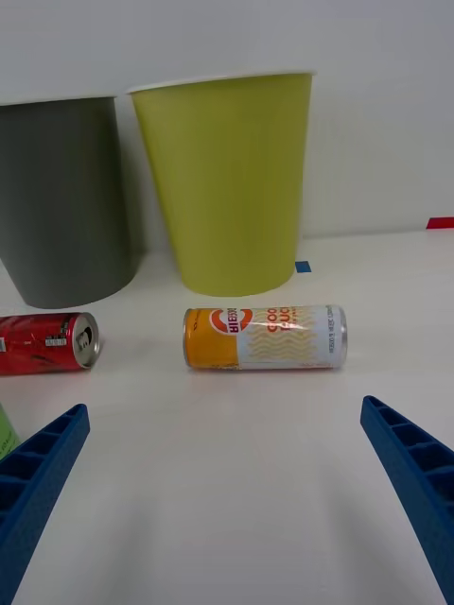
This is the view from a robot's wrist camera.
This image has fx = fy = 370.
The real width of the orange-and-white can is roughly 5.2 centimetres.
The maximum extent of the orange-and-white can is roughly 13.1 centimetres.
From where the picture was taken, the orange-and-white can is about 29.9 centimetres away.
